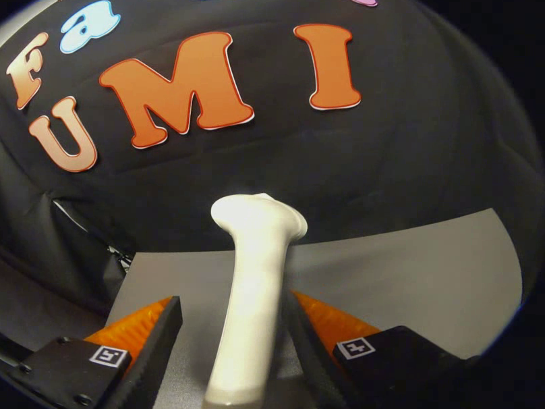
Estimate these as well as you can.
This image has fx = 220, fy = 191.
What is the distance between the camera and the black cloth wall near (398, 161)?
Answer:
74.2 cm
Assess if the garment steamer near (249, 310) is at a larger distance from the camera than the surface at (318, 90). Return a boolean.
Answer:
false
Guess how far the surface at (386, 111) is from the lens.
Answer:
60.5 cm
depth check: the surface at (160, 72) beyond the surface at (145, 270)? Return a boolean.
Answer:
true
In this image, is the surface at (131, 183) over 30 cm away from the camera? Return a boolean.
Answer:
true
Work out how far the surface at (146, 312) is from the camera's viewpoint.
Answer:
10.4 cm
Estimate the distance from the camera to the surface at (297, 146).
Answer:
66.6 cm
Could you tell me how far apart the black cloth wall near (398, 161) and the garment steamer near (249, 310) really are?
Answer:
83.2 cm
